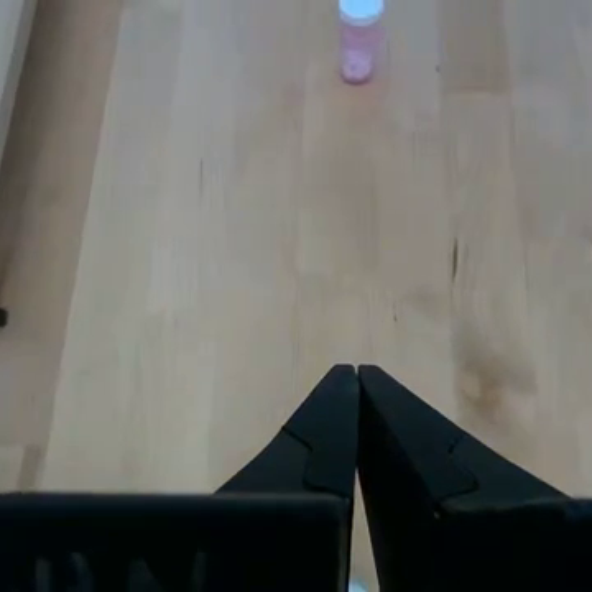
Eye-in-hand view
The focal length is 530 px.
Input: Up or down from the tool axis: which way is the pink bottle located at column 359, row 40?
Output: You'd move up.
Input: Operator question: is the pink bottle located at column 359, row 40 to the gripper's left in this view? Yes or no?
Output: No
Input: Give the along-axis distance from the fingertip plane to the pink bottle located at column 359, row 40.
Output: Still 10.8 inches.
